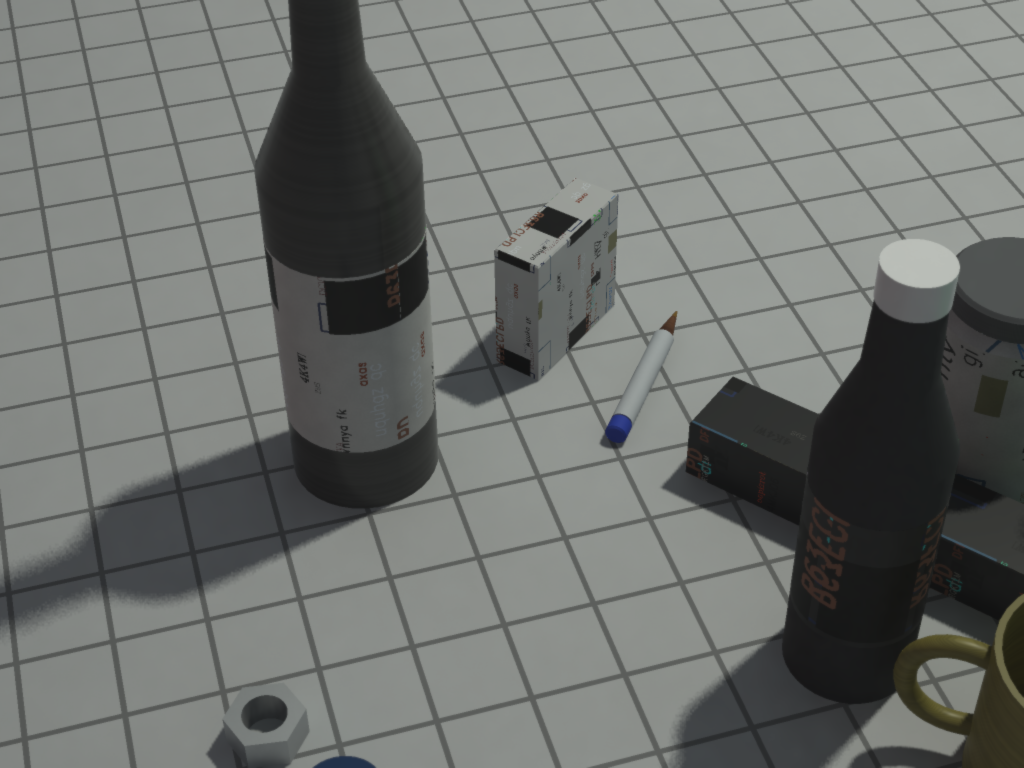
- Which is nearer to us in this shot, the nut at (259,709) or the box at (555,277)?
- the nut
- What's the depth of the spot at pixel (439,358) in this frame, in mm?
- 967 millimetres
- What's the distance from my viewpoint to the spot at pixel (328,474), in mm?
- 870 millimetres
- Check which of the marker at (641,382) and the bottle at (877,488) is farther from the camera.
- the marker
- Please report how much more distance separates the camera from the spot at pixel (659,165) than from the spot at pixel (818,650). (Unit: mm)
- 328 millimetres
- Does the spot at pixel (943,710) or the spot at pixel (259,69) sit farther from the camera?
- the spot at pixel (259,69)
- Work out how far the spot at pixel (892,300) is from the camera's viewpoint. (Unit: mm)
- 654 millimetres
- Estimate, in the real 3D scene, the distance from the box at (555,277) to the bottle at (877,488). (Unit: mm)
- 274 millimetres
